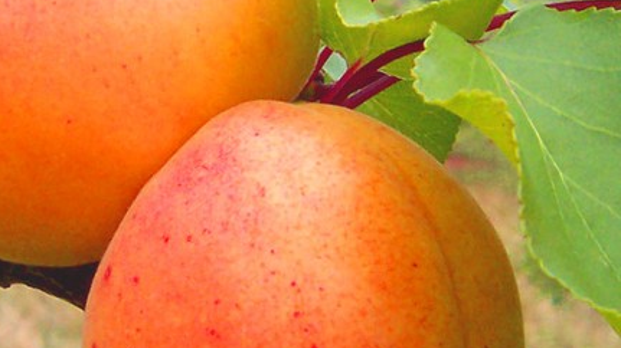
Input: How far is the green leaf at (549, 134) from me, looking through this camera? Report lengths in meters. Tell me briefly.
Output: About 0.170 meters from the camera.
